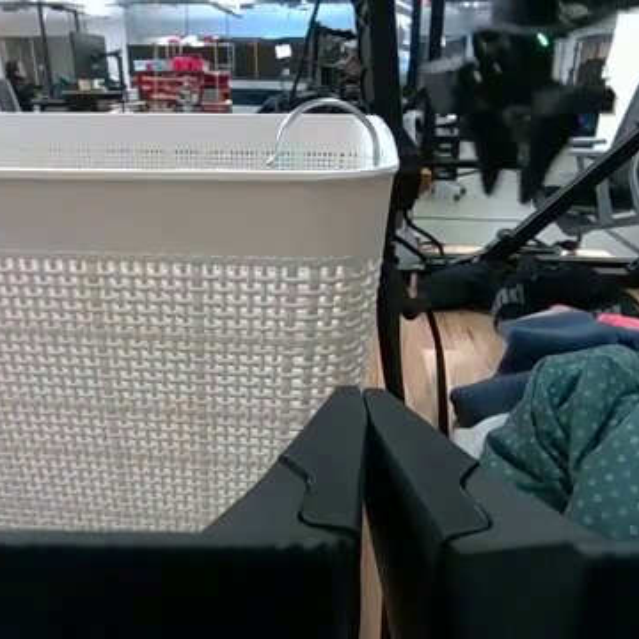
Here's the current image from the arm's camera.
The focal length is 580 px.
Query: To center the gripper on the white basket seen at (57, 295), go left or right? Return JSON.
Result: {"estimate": "left"}
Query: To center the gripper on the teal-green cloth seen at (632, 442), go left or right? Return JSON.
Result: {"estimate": "right"}
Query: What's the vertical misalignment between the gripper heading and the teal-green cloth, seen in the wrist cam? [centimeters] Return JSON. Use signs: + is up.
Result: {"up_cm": -11}
